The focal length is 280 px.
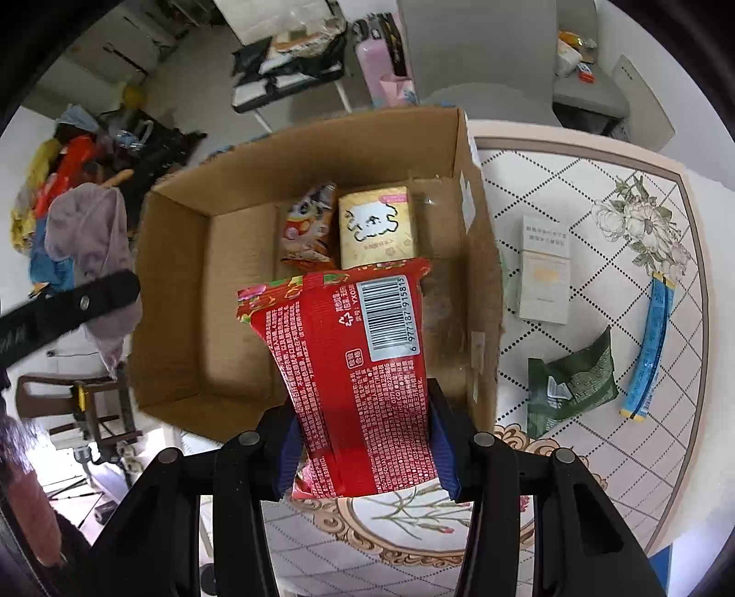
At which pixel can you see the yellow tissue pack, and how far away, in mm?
(377, 229), 226 mm

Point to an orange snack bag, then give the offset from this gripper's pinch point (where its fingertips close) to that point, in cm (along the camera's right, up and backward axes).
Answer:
(309, 229), offset (-5.2, 11.2, -12.0)

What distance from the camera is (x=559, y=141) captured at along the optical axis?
9.36 inches

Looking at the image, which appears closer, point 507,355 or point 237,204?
point 507,355

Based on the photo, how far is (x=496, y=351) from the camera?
150 mm

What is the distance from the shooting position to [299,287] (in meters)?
0.106

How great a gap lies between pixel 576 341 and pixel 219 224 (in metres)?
0.448

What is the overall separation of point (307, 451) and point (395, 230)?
7.07 inches

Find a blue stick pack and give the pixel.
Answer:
(647, 349)

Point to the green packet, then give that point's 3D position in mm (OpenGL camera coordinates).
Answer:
(568, 386), at (179, -66, -195)

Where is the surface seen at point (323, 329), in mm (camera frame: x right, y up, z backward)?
(-14, -6, -97)

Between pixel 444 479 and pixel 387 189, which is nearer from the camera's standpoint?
pixel 444 479

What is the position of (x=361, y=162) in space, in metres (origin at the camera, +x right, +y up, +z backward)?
(-0.003, 0.142, -0.245)

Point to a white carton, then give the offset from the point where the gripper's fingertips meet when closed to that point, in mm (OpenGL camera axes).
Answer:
(544, 276), offset (171, 70, -103)

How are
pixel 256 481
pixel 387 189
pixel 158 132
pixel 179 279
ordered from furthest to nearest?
pixel 158 132
pixel 179 279
pixel 387 189
pixel 256 481

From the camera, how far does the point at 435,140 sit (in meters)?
0.206

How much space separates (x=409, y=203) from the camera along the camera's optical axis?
0.747 ft

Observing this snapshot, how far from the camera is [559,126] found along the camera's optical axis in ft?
1.621

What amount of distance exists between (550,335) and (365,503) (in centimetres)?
27.2

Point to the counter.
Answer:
[597,441]

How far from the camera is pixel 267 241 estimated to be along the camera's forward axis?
308mm

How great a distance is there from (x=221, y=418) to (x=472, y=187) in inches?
11.66

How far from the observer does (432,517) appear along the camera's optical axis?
0.828 ft
